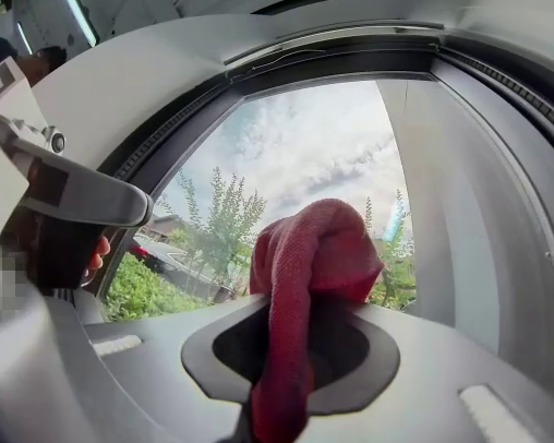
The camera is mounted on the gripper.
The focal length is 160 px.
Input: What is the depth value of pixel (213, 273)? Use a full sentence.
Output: From where the picture was taken, pixel (213, 273) is about 3.31 m away.
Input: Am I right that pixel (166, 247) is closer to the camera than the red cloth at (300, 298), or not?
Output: no
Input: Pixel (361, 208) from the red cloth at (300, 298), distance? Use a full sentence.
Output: A string stretched from pixel (361, 208) to the red cloth at (300, 298) would measure 2.50 m.
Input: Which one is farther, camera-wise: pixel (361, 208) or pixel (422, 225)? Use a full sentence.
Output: Of pixel (361, 208) and pixel (422, 225), the more distant from the viewpoint is pixel (361, 208).
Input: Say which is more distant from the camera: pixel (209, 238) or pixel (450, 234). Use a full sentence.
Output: Of the pair pixel (209, 238) and pixel (450, 234), the one farther out is pixel (209, 238).
